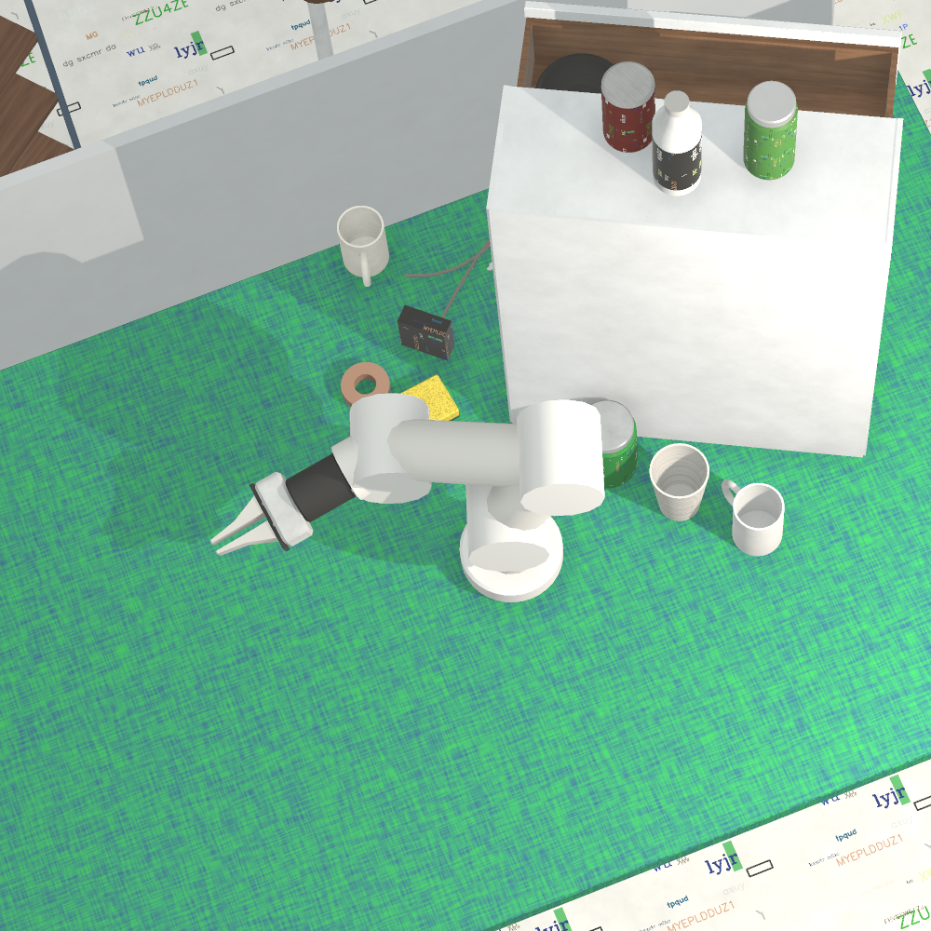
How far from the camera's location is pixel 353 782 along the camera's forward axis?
4.673m

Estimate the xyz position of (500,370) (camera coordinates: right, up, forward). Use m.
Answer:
(0.050, 0.137, 4.905)

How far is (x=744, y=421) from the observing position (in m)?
4.756

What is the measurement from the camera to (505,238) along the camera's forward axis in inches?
170.45

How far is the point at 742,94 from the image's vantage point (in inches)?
175.42

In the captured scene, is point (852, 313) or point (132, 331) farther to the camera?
point (132, 331)

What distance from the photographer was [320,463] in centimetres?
470.0

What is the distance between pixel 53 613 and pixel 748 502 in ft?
3.242

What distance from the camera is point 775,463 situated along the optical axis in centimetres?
482.4

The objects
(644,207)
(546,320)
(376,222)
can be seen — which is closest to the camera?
(644,207)

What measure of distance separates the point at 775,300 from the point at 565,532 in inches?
22.51

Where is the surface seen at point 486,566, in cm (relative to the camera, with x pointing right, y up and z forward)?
(2.9, -13.8, 466.5)

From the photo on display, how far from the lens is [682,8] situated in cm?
515.7

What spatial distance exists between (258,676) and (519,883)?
471mm

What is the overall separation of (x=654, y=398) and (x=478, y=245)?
0.424 meters

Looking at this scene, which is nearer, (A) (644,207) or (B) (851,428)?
(A) (644,207)

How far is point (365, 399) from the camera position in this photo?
4.692m

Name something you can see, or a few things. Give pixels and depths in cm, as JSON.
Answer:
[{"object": "mug", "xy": [363, 242], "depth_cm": 499.5}, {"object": "can", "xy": [627, 106], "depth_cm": 417.8}]
